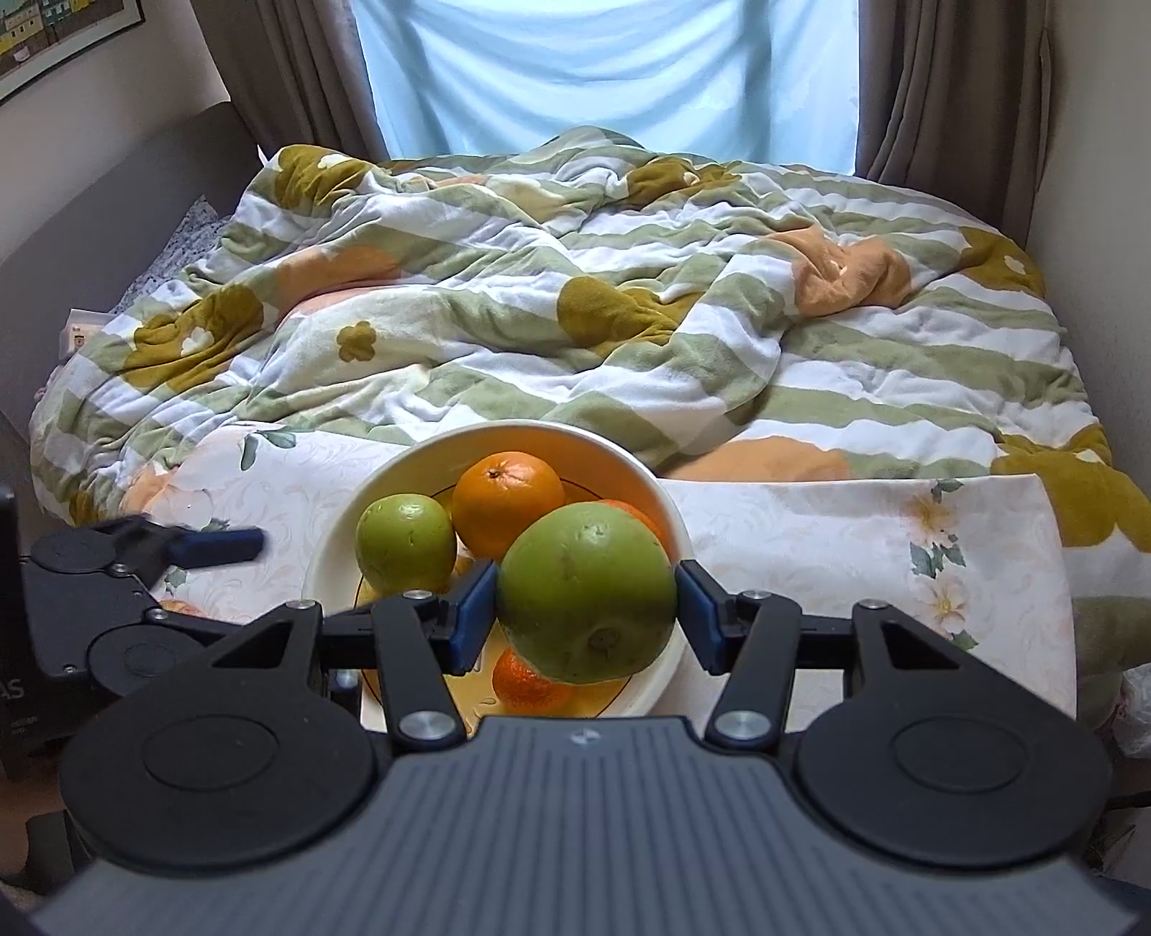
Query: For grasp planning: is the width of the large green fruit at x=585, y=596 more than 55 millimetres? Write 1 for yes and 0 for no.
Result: 0
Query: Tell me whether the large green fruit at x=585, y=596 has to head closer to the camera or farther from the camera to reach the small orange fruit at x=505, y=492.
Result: farther
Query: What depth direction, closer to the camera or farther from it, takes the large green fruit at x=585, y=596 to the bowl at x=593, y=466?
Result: farther
